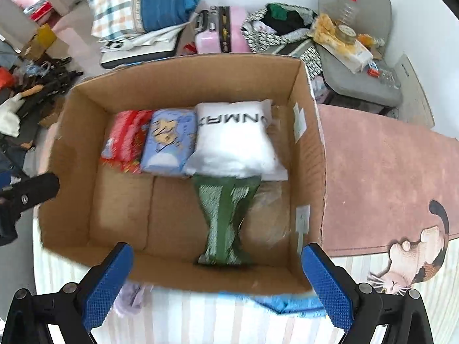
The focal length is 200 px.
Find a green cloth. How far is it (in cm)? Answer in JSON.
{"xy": [225, 216], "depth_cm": 20.1}
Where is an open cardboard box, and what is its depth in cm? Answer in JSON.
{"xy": [310, 147], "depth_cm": 18.7}
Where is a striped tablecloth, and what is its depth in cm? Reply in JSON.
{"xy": [235, 328], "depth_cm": 23.1}
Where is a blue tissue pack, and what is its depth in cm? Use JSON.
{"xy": [169, 140], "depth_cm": 24.4}
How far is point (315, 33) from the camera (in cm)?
57.4
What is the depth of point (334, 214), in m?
0.243
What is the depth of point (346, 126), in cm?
26.2
